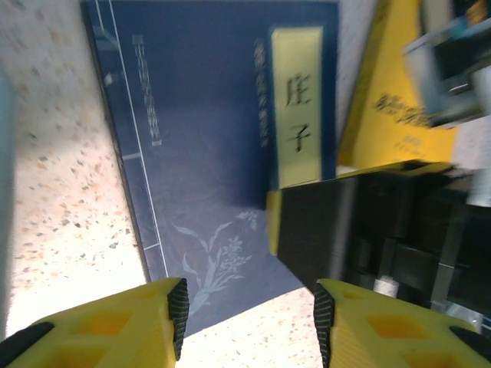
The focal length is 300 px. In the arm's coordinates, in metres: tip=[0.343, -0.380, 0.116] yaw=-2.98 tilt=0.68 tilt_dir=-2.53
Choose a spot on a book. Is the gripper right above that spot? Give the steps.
Book: pixel (207, 116)
Going straight down, the gripper lands at: (153, 218)
Gap right in the image ≈ 0.032 m
Gap up in the image ≈ 0.056 m
Image right, in the arm's axes = (cos(yaw), sin(yaw)) = (cos(-2.98), sin(-2.98)) = (-0.987, -0.161)
Image up, in the arm's axes = (-sin(yaw), cos(yaw)) = (0.161, -0.987)
Move = gap right * image right + gap up * image up = 0.032 * (-0.987, -0.161) + 0.056 * (0.161, -0.987) = (-0.023, -0.060) m
Goal = tip + move = (0.343, -0.380) + (-0.023, -0.060) = (0.320, -0.440) m
Length of the move = sqrt((-0.023)^2 + (-0.060)^2) = 0.064 m
Lined up (within 0.02 m)? 0.064 >= 0.02, so no
